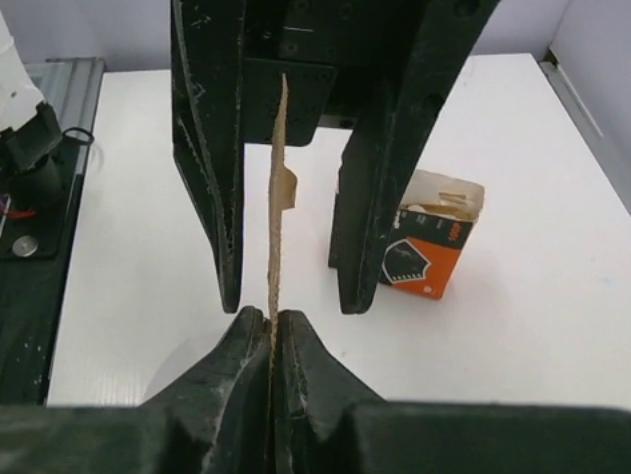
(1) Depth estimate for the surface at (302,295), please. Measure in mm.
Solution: 586 mm
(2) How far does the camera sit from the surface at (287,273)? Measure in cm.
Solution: 60.2 cm
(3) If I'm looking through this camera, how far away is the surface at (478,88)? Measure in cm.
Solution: 82.6 cm
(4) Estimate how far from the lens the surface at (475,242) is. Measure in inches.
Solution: 25.4 in
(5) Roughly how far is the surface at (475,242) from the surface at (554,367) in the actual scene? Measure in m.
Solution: 0.168 m
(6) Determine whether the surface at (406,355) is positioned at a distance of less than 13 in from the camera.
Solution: No
